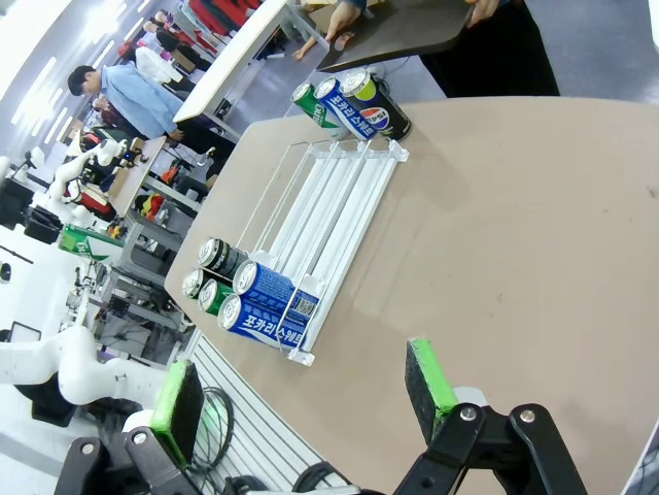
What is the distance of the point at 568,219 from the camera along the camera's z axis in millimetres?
377

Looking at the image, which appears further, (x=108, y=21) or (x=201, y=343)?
(x=108, y=21)

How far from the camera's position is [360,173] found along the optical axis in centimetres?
65.5

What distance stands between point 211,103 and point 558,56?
179.9 centimetres

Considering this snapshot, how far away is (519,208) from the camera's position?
0.43m

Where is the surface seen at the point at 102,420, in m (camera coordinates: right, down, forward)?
(-2.357, 1.657, 3.098)

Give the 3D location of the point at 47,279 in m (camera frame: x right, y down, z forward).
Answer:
(-2.286, 0.170, 2.407)

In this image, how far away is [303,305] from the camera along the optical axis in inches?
21.83

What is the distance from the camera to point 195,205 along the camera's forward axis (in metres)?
2.50

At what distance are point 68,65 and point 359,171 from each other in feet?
16.60

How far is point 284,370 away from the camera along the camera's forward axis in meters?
0.59

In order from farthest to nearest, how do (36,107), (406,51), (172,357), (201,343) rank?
(36,107) > (172,357) > (201,343) > (406,51)

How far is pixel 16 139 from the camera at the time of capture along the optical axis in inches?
134.12

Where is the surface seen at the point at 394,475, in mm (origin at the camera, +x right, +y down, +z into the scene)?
(75, 258, 391)

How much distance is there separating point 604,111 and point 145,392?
45.77 inches

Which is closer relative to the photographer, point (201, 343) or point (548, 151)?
point (548, 151)

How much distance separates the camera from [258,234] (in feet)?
2.67

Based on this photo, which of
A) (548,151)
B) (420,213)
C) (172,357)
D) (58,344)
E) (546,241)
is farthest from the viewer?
(172,357)

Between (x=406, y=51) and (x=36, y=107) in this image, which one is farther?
(x=36, y=107)

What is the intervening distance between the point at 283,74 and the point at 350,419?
3.96 metres

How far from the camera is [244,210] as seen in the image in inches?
35.69

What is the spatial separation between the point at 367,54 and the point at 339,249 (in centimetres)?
46.8

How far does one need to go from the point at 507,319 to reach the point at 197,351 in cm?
94.2
